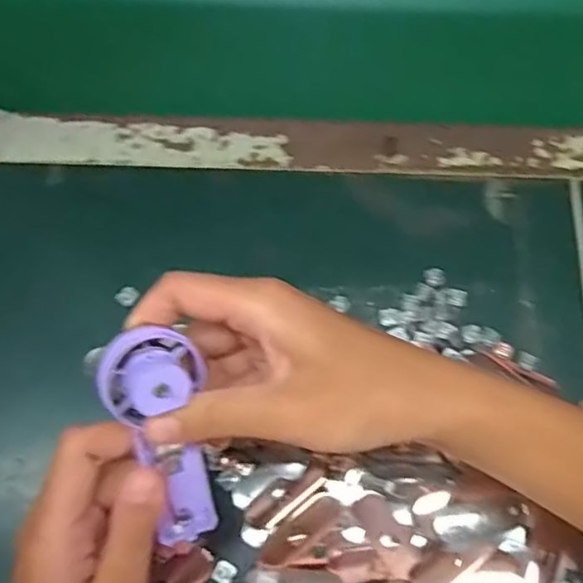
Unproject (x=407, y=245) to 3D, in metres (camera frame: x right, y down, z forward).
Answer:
(0.077, -0.030, 0.408)

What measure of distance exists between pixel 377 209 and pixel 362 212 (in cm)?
1.0

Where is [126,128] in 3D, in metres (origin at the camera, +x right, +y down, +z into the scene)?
(-0.110, -0.112, 0.451)

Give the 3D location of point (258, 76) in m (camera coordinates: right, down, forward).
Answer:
(-0.030, -0.227, 0.677)

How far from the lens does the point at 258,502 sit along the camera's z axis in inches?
14.34

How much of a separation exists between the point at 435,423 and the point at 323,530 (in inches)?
5.12

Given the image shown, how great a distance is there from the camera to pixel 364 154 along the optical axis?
43.0 centimetres

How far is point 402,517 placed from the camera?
1.122 feet

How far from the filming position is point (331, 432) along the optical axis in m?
0.243

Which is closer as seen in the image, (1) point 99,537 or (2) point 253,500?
(1) point 99,537

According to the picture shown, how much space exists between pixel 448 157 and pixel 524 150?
0.174 feet

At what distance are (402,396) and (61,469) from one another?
5.35 inches

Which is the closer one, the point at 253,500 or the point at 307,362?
the point at 307,362

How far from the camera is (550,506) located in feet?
0.879

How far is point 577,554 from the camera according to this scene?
0.335 m

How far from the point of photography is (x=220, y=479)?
0.361 m

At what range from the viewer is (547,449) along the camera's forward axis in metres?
0.262

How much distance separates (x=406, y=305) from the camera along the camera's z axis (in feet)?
1.272

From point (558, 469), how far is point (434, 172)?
8.83 inches

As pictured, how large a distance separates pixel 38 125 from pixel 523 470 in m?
0.382
